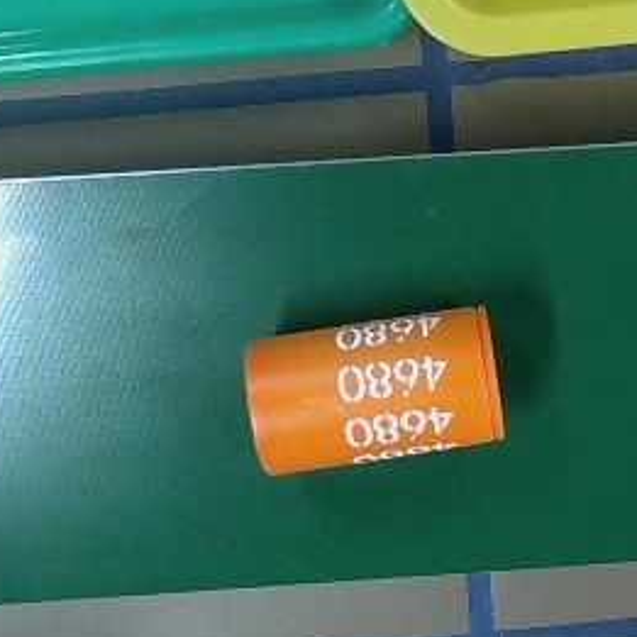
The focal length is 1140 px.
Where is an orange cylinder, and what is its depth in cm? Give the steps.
Pixel: (391, 389)
Edges: (250, 409), (494, 373)
Size in the image = √((494 - 250)² + (409 - 373)²) = 247 px
Actual size ≈ 7.9 cm
Distance = focal length · actual size / size in the image = 1140 · 7.9 / 247 = 36.5 cm
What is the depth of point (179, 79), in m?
0.443
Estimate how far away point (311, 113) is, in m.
0.448
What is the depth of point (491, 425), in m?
0.369
